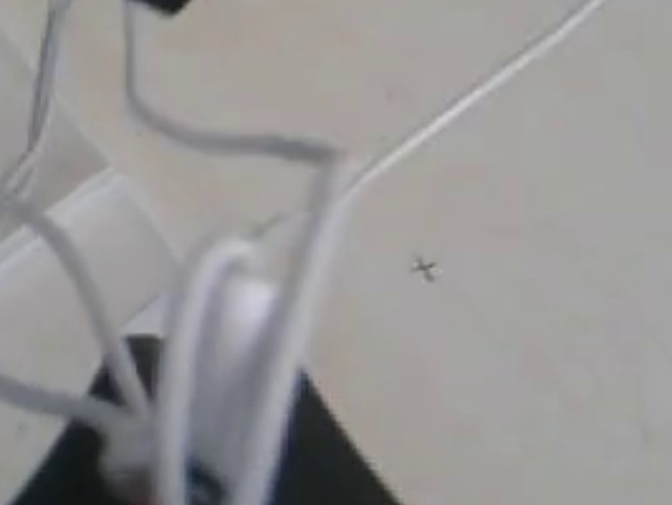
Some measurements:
Operator: Quick one: depth of pixel (382, 415), in mm? Number only.
Robot: 396
Operator: Work out how far pixel (205, 79) is from pixel (231, 422). Give it in mm. Number only.
Robot: 347
Operator: What's the z-distance of pixel (655, 198) from the camera, in mm? Number only.
Robot: 416
Operator: Using depth, how far is pixel (579, 190) from pixel (655, 198), in mm? Number only.
Robot: 23
